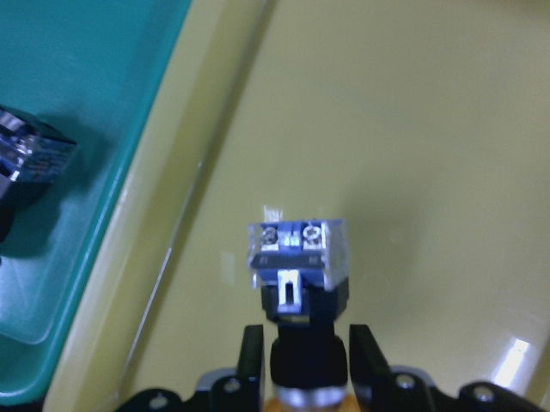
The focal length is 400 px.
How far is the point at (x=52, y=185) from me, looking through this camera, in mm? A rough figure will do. 211
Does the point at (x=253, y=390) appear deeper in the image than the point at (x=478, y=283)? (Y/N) N
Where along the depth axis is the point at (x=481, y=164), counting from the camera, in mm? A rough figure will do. 209
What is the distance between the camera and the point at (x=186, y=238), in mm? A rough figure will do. 210
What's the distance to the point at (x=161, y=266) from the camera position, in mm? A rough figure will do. 204
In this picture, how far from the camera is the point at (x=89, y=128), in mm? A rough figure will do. 211
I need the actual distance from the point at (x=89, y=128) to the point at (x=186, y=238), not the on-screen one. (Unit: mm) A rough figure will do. 77
